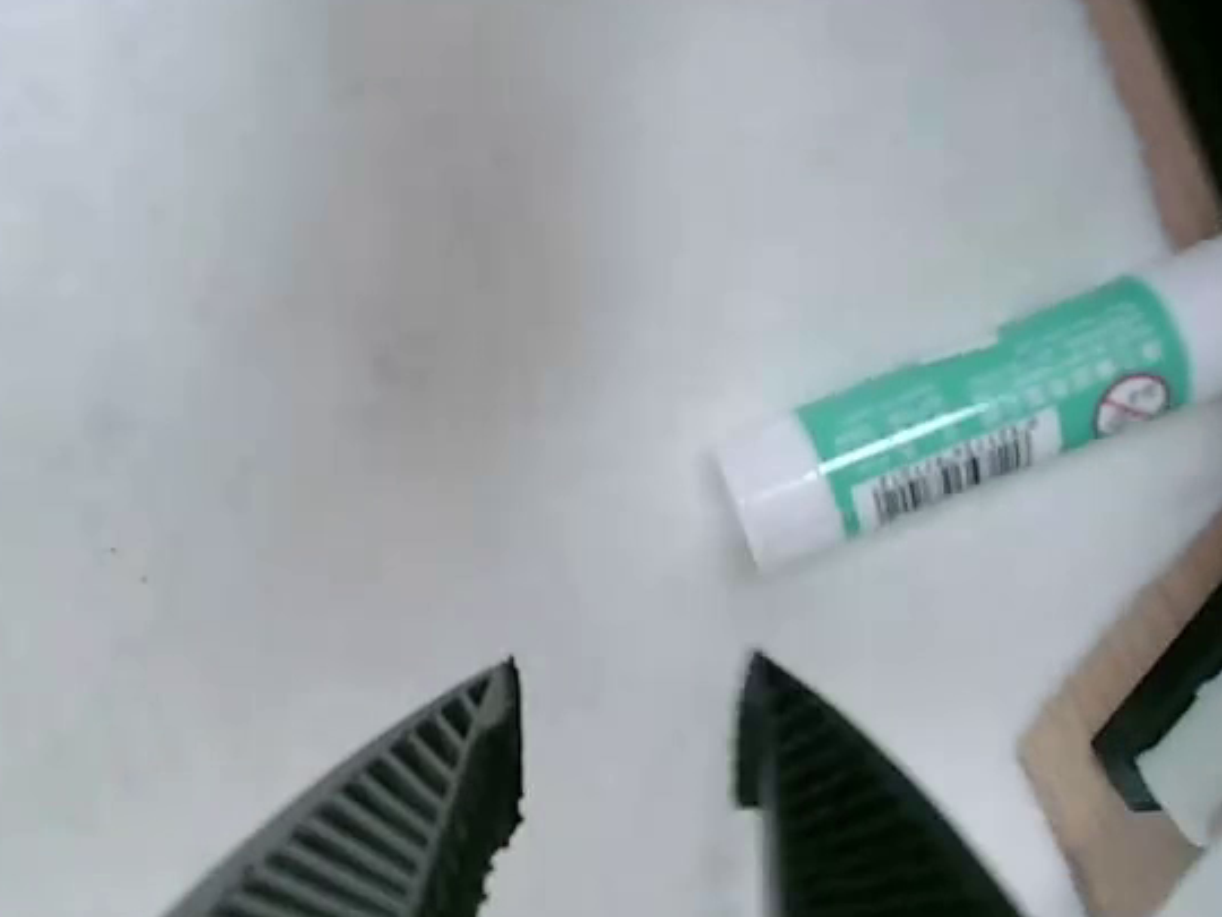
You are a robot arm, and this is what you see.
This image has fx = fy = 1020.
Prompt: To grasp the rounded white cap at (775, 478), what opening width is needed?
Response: 1.3cm.

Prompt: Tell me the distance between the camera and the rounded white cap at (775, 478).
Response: 15.0cm.

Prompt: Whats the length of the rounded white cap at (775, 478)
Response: 1.9cm.

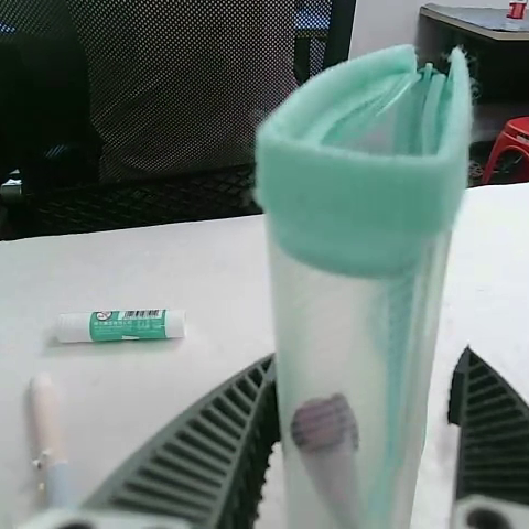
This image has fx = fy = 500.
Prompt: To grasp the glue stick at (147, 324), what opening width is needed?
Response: 1.9cm.

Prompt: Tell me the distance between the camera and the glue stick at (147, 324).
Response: 33.5cm.

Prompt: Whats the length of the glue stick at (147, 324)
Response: 8.3cm.

